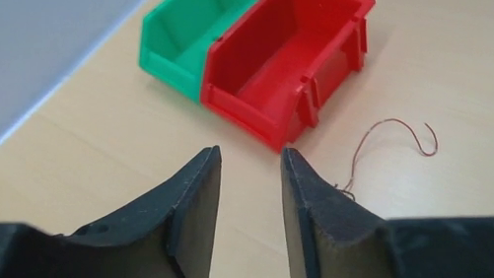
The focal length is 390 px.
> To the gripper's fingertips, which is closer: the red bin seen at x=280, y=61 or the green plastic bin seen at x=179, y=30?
red bin
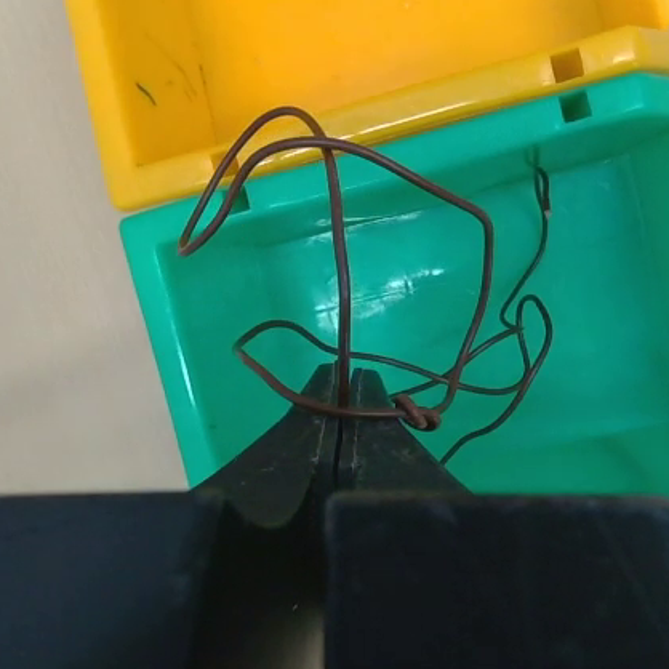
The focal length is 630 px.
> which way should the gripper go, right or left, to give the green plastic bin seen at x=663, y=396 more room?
left
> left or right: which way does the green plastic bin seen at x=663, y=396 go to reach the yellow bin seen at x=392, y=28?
left
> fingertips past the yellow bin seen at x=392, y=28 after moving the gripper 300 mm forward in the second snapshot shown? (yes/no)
yes
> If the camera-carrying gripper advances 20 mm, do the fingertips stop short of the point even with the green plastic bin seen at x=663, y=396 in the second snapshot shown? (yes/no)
yes
